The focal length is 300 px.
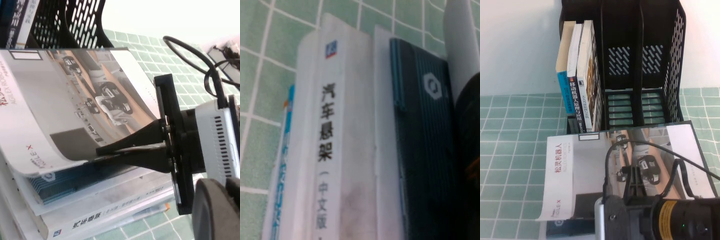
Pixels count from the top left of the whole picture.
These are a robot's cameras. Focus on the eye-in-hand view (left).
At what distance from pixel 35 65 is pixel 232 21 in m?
1.00

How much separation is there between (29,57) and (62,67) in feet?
0.15

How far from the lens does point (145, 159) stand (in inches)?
11.59

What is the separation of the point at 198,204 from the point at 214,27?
3.736 ft

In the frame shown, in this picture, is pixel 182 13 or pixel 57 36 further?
pixel 182 13

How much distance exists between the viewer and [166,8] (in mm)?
914

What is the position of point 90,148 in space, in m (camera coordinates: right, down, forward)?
(-0.032, 0.031, 0.330)

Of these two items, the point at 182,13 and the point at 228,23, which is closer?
the point at 182,13

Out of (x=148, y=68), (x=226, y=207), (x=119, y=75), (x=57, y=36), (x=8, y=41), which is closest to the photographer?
(x=226, y=207)

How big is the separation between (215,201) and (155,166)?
0.654 feet

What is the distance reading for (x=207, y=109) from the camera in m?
0.25

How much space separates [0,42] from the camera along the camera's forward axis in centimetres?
39.8

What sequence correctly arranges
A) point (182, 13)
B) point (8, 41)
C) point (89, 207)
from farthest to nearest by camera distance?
1. point (182, 13)
2. point (8, 41)
3. point (89, 207)

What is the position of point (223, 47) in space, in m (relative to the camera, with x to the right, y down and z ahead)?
(0.431, -0.301, 1.302)

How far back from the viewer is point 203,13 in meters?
1.04

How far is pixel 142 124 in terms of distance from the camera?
405mm

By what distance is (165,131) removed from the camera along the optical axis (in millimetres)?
283

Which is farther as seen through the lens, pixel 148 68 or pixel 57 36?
pixel 148 68

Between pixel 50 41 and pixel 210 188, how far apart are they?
57.0 centimetres

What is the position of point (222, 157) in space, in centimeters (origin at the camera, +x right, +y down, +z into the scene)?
(8.2, 3.1, 25.1)

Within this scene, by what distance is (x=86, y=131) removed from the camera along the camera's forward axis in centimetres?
34.8

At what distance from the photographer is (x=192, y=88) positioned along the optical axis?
2.847 ft

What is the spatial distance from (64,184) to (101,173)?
48 millimetres
